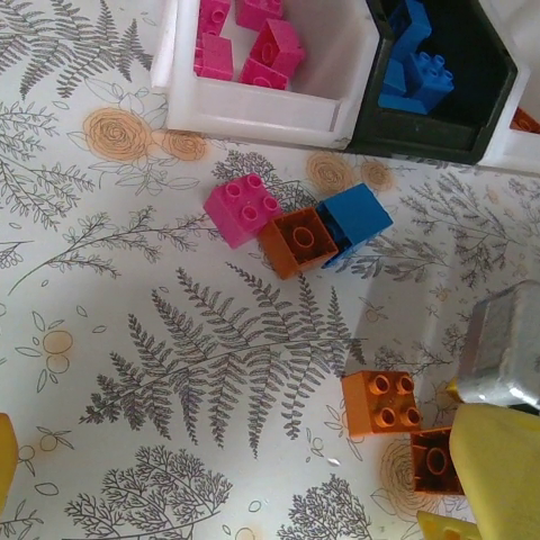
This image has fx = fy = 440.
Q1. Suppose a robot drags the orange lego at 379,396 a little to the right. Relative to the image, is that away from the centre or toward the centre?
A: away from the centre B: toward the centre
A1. A: away from the centre

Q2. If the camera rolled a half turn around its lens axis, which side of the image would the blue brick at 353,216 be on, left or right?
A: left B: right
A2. A: left

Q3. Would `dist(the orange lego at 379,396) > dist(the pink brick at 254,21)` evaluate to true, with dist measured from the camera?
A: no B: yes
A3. A: no

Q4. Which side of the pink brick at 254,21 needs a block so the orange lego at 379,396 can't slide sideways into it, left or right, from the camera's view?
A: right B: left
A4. A: right

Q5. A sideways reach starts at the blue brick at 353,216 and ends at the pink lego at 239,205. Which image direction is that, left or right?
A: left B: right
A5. A: left

